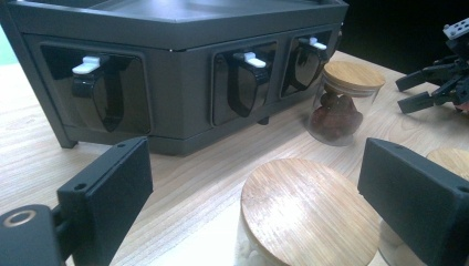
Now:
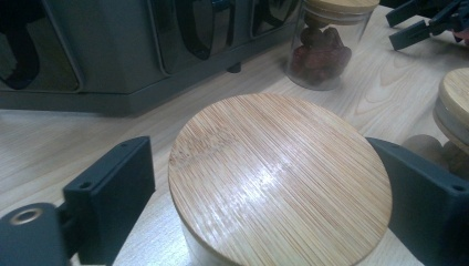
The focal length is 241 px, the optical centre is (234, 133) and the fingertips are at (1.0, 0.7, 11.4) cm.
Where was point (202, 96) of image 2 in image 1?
[237, 143]
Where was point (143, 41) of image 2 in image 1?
[201, 101]
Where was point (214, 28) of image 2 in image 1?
[255, 95]
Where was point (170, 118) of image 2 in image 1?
[212, 159]
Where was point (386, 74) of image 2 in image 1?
[394, 135]
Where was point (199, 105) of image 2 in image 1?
[234, 151]
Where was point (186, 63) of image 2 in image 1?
[229, 118]
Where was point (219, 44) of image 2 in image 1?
[257, 106]
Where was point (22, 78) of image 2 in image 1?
[111, 122]
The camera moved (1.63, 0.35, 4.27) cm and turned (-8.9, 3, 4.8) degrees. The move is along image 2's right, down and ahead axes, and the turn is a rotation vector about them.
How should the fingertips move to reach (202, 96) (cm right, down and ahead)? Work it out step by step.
Same point in image 1: (237, 143)
Lens distortion: small
Without the rotation = (237, 143) rotated by (8.9, -3, -4.8) degrees = (224, 106)
Shift in x = 224 − 202 = 22 px
Pixels from centre = 224 − 234 = -10 px
Depth = (focal length × move right − pixels from centre × move ahead) ÷ shift = (241 × 1.63 − (-10) × 4.27) ÷ 22 = (392.83 − (-42.7)) ÷ 22 = 435.53 ÷ 22 = 19.8 cm
Right of the camera = (x − centre x) × depth ÷ focal length = (202 − 234) × 19.8 ÷ 241 = -2.6 cm
Down from the camera = (y − centre y) × depth ÷ focal length = (96 − 133) × 19.8 ÷ 241 = -3.0 cm
Offset = (right, down, depth) − fingertips = (-2.6, -3.0, 19.8) − (1.0, 0.7, 11.4) = (-3.6, -3.7, 8.4) cm
Is that point where the fingertips would close? no
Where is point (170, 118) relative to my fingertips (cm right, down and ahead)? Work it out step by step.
Same point in image 1: (212, 159)
Lens distortion: small
Without the rotation = (212, 159) rotated by (8.9, -3, -4.8) degrees = (200, 124)
Shift in x = 200 − 170 = 30 px
Pixels from centre = 200 − 234 = -34 px
Depth = (focal length × move right − pixels from centre × move ahead) ÷ shift = (241 × 1.63 − (-34) × 4.27) ÷ 30 = (392.83 − (-145.18)) ÷ 30 = 538.01 ÷ 30 = 17.9 cm
Right of the camera = (x − centre x) × depth ÷ focal length = (170 − 234) × 17.9 ÷ 241 = -4.8 cm
Down from the camera = (y − centre y) × depth ÷ focal length = (118 − 133) × 17.9 ÷ 241 = -1.1 cm
Offset = (right, down, depth) − fingertips = (-4.8, -1.1, 17.9) − (1.0, 0.7, 11.4) = (-5.8, -1.8, 6.5) cm
Is that point where the fingertips would close? no
